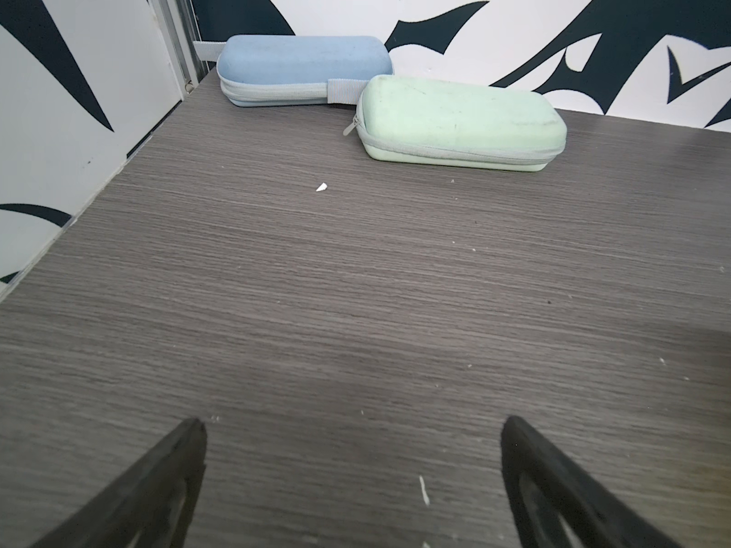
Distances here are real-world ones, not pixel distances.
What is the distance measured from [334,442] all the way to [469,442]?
6.3 cm

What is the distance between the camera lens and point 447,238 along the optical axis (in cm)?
22.6

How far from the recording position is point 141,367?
0.148 m

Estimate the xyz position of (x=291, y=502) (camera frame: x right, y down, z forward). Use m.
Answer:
(-0.031, 0.088, 0.126)

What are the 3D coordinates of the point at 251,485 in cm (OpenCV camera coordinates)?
(-4.8, 8.3, 12.7)

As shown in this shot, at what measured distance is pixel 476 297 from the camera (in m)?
0.199

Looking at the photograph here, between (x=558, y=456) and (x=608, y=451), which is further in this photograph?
(x=608, y=451)

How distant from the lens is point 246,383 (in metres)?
0.150

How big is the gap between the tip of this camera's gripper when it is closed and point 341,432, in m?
0.052

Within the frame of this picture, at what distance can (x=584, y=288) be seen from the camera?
0.216 metres

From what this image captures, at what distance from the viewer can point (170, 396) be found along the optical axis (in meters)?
0.142

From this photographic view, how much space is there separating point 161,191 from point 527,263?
0.903ft

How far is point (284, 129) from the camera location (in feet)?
0.943

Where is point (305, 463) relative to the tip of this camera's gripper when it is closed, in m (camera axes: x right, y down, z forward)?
(-0.018, 0.029, 0.038)

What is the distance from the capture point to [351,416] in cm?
14.8

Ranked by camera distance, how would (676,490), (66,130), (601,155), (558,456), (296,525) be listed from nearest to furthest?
(558,456) → (296,525) → (676,490) → (66,130) → (601,155)

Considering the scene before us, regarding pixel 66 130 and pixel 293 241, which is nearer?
pixel 293 241

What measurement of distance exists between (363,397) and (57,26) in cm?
36.1

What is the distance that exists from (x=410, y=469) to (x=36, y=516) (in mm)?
151

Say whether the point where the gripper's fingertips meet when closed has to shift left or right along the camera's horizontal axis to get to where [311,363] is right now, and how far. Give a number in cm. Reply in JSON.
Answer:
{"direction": "left", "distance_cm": 2.1}

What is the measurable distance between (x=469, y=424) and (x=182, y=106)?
0.363m

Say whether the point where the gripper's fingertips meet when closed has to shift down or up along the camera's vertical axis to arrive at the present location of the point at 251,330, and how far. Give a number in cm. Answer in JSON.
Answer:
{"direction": "up", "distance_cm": 1.9}

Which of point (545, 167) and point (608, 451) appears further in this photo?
point (545, 167)

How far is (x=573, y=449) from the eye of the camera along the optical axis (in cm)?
15.5

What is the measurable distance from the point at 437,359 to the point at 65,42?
376mm

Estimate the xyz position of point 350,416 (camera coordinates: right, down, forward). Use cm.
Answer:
(-0.8, 6.4, 14.8)

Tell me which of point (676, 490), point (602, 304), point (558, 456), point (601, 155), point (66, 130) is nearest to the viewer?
point (558, 456)
